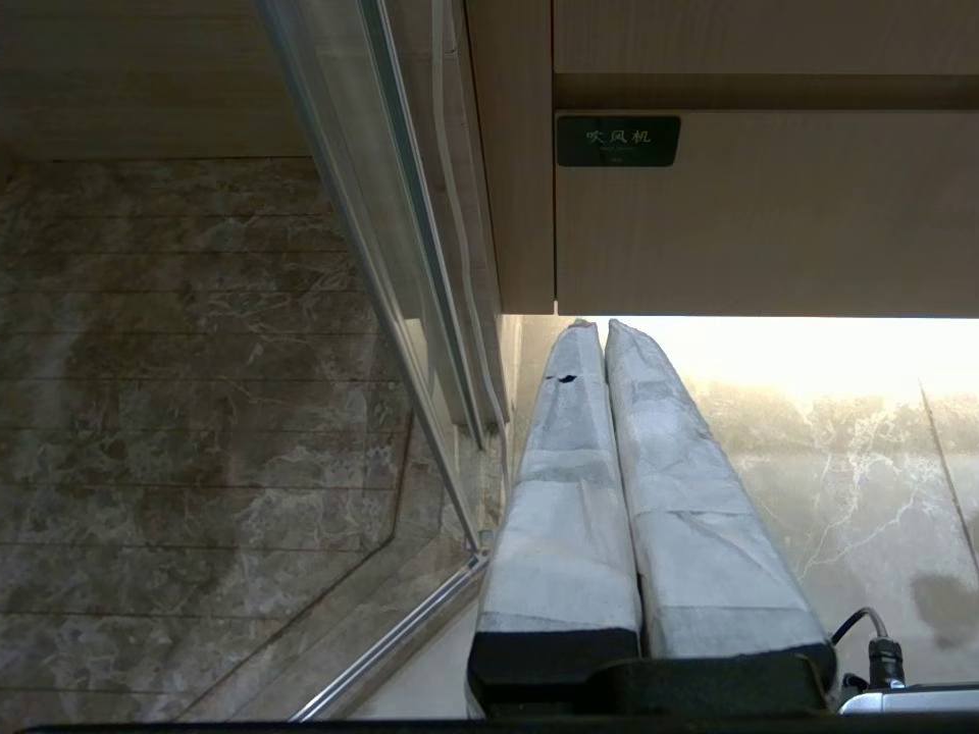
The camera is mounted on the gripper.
Prompt: Would pulling the drawer seen at (816, 212) to the right bring it closer to the centre of the photo?
Response: no

Prompt: After exchanging the two side halves of this picture, would the left half contain the drawer seen at (816, 212)?
Response: yes

